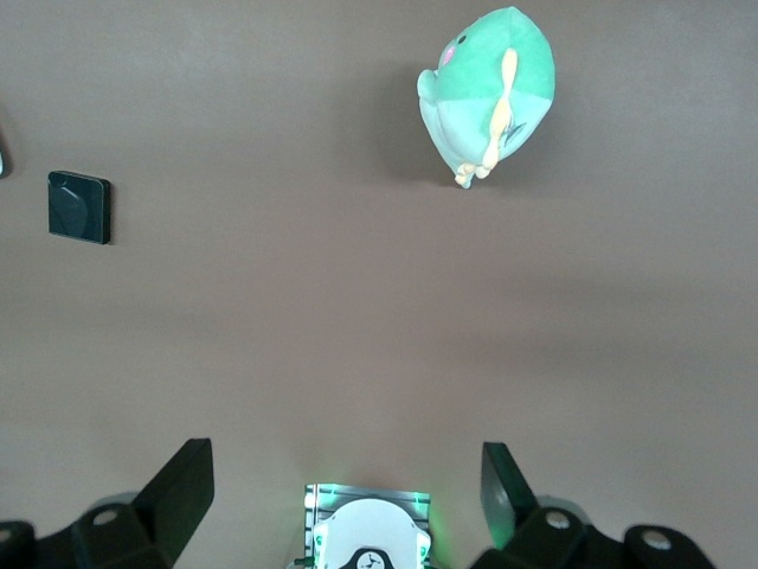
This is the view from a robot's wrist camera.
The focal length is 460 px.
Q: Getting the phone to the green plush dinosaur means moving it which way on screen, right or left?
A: right
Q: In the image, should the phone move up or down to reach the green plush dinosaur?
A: up
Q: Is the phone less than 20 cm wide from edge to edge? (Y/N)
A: Y
